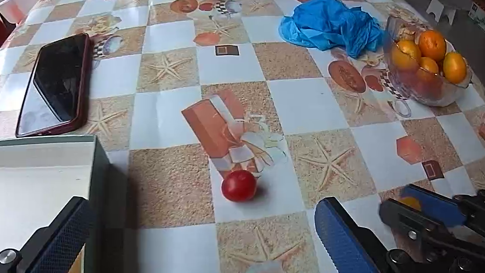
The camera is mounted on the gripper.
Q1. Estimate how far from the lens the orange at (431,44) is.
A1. 22.1 cm

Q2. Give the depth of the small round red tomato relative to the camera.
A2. 17.0 cm

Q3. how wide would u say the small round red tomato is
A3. 2.3 cm

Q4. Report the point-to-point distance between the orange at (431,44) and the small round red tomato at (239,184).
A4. 27.7 cm

